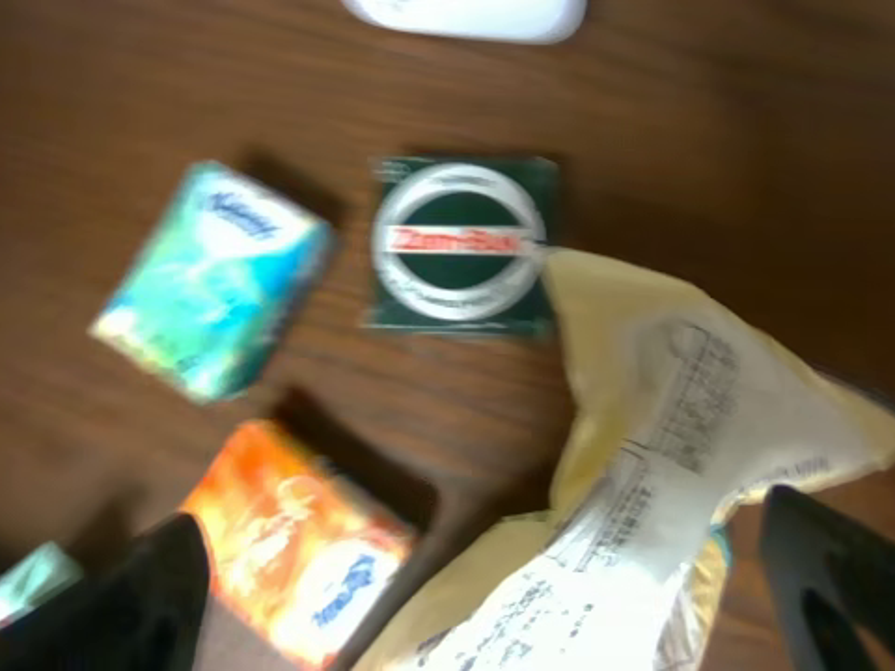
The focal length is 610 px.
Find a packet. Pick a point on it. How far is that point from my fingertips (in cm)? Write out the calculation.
Where the fingertips would meet: at (465, 555), depth ≈ 9.5 cm
Packet: at (308, 547), depth ≈ 19.7 cm
Forward = object depth - fingertip depth = 19.7 - 9.5 = 10.2 cm
Right of the fingertips ≈ -5.1 cm
Down from the fingertips ≈ 3.5 cm
Total distance = √(forward² + right² + down²) = √(10.2² + (-5.1)² + 3.5²) = 11.9 cm
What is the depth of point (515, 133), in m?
0.24
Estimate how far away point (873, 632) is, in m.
0.07
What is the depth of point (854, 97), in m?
0.23
